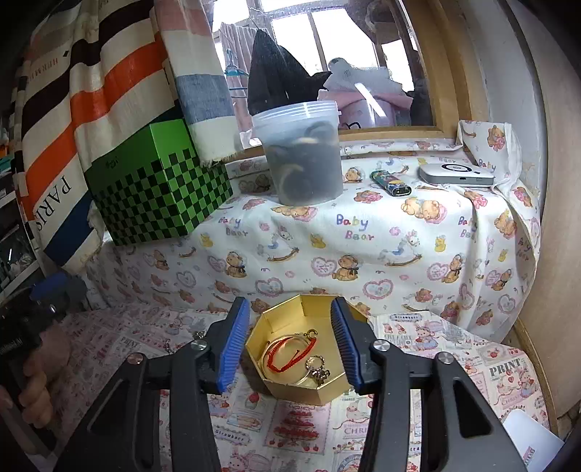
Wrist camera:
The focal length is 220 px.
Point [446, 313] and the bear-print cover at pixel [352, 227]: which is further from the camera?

point [446, 313]

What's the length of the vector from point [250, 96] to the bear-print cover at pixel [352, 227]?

404 millimetres

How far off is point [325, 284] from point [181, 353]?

203 millimetres

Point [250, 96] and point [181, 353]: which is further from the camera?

point [250, 96]

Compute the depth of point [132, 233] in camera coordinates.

252 millimetres

